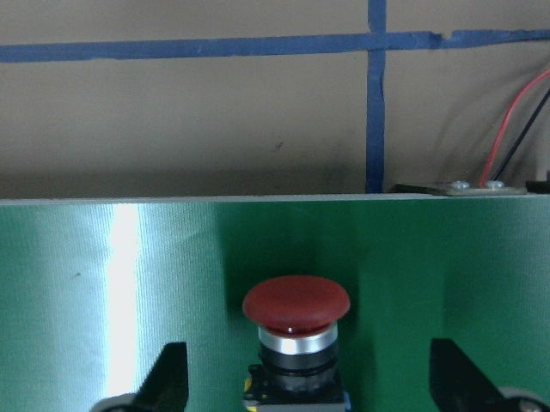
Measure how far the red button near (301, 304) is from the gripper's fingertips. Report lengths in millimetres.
24 mm
